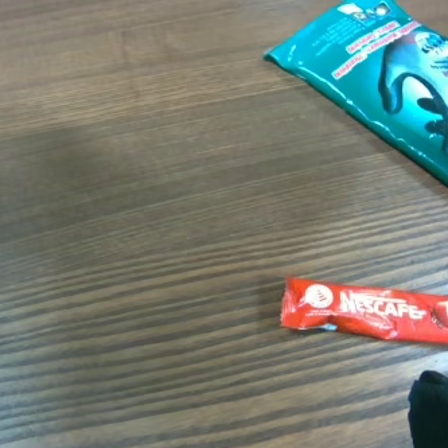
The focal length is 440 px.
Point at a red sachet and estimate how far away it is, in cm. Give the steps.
Location: (380, 314)
Opposite edges: (418, 341), (423, 294)
Size in the image = sqrt((423 - 418)^2 + (341 - 294)^2) = 47 px
True size ≈ 2.7 cm
Depth = focal length * true size / size in the image = 440 * 2.7 / 47 = 25.3 cm
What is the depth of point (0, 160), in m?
0.303
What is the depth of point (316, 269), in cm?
26.8
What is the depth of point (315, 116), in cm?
33.0
